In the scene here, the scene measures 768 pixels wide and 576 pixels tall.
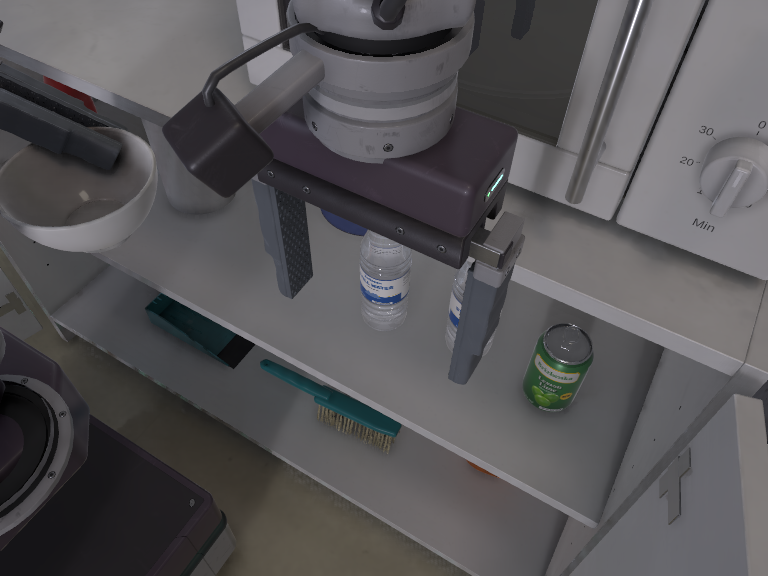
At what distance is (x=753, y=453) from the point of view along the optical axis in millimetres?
377

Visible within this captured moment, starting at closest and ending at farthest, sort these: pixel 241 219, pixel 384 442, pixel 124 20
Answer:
pixel 124 20
pixel 241 219
pixel 384 442

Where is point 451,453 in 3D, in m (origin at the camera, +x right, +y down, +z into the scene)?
(0.120, 0.295, 1.117)

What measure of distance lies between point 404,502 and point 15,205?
0.79m

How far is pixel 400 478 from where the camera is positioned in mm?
1086

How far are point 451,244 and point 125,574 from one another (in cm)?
80.3

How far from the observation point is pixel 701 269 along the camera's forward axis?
46.6 centimetres

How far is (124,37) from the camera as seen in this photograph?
2.149 feet

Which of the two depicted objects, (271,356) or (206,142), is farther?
(271,356)

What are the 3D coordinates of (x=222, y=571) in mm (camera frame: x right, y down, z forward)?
(-278, 488, 1078)

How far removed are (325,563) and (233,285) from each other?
1.742 feet

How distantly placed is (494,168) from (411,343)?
60.2cm

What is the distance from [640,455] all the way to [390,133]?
1.741ft

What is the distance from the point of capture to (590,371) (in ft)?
2.69

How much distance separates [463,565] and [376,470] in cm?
21.0

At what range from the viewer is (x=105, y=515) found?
2.938 feet

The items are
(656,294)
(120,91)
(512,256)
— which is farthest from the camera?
(120,91)

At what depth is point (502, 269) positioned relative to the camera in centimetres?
27.7

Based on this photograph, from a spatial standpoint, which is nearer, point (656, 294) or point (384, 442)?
point (656, 294)

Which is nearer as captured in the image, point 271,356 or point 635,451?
point 635,451

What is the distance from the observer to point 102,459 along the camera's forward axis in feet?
3.11

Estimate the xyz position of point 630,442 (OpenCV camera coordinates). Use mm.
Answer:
(295, 185, 751)

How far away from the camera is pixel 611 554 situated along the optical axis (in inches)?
23.13
